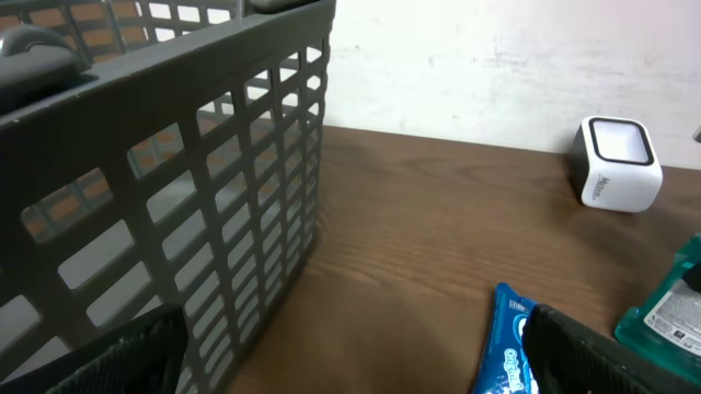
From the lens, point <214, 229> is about 18.7 cm away.
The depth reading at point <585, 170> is 48.8 cm.
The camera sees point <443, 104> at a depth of 61.0 cm.
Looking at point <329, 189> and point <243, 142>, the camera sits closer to point <243, 142>.
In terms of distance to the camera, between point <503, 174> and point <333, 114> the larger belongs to point <333, 114>.
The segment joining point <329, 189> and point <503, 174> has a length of 27.4 cm.
